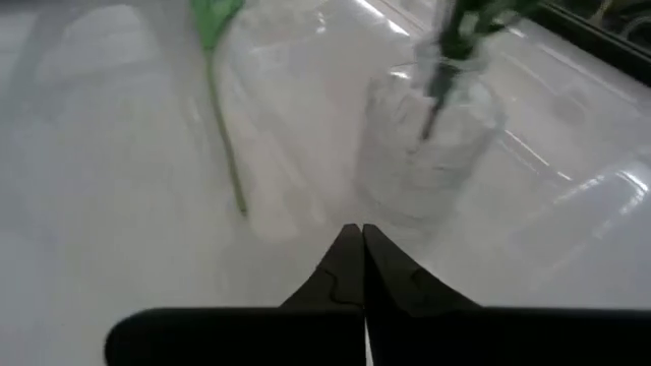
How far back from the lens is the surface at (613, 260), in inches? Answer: 7.9 in
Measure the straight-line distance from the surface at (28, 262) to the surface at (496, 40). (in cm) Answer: 45.1 cm
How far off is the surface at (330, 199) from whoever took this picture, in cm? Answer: 21.6 cm
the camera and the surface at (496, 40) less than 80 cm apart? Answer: yes
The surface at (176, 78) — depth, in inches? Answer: 11.3 in
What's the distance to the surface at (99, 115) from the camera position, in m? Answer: 0.252 m
